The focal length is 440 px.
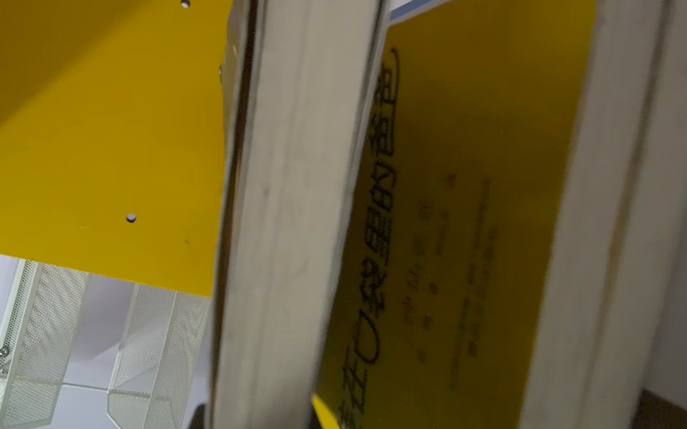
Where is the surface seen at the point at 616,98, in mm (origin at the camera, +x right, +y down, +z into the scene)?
(51, -22, 96)

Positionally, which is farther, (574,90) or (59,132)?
(59,132)

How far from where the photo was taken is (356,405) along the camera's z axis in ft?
0.484

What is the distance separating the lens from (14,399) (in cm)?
48.9

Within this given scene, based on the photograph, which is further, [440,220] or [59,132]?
[59,132]

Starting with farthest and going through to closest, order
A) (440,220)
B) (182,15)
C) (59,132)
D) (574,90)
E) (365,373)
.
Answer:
(182,15) > (59,132) > (365,373) > (440,220) > (574,90)

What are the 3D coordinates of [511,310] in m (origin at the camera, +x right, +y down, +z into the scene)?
(0.033, 0.018, 0.101)

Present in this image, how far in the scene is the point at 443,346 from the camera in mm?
117

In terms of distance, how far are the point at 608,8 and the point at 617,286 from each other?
5.1 centimetres

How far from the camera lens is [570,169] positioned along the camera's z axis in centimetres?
9.4

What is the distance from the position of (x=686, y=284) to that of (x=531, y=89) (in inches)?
1.84

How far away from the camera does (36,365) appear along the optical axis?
0.527 metres

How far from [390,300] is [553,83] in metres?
0.070

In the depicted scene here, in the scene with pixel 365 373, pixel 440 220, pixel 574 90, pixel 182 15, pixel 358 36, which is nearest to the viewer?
pixel 358 36

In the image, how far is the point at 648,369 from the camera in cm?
11.0

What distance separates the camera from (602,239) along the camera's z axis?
99mm

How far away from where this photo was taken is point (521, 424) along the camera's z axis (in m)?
0.097

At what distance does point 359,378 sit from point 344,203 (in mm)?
99

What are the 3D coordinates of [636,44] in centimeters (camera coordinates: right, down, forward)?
(5.5, -3.2, 9.7)

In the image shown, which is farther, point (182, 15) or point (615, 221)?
point (182, 15)

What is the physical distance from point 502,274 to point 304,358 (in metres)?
0.056

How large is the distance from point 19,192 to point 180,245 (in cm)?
9.7

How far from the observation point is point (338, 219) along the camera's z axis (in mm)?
62
